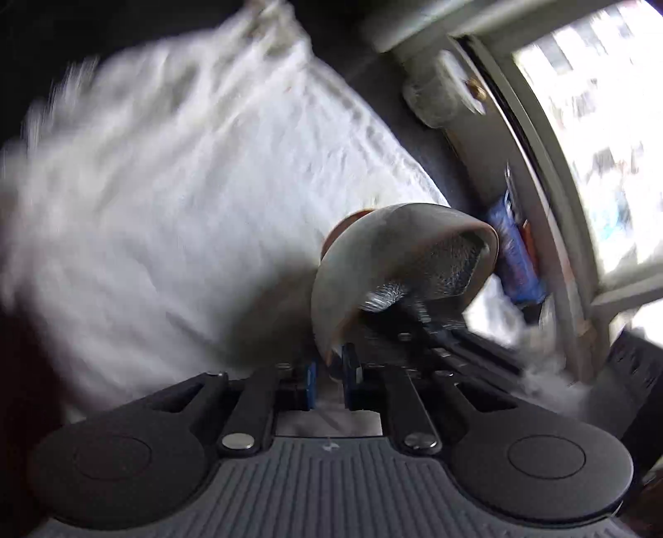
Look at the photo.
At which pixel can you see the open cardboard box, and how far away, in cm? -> Not in this picture
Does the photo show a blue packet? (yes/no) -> Yes
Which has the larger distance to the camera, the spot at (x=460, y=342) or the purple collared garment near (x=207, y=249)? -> Purple collared garment not found
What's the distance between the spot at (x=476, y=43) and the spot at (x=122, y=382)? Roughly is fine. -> About 62 cm
